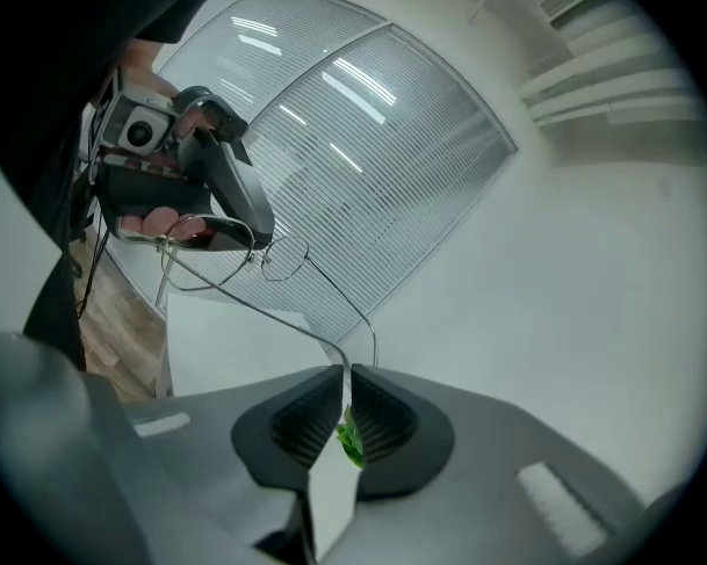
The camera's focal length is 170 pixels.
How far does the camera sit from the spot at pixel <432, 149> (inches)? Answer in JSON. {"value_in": 24.5}
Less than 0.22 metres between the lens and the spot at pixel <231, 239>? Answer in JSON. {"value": true}
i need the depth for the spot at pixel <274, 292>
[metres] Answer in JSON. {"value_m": 0.765}
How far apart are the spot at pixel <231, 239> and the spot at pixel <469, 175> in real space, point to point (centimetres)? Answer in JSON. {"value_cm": 98.8}
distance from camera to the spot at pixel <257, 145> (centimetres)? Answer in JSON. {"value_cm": 53.1}
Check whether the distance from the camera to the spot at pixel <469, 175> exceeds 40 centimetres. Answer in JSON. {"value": true}
